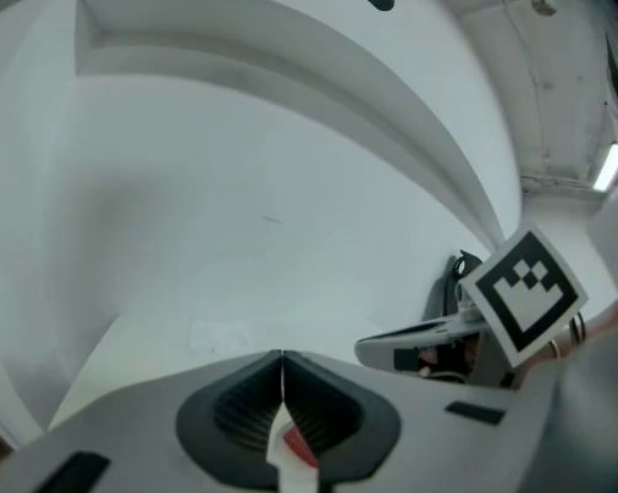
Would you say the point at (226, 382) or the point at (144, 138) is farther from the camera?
Probably the point at (144, 138).
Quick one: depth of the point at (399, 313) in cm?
Its depth is about 79.3 centimeters.
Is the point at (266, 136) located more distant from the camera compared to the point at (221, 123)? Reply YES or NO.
YES
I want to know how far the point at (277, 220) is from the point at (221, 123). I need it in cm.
roughly 26.2 centimeters
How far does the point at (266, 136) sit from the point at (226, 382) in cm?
Just about 47.6 centimeters.
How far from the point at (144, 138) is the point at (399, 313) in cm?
It's about 107.1 centimeters.
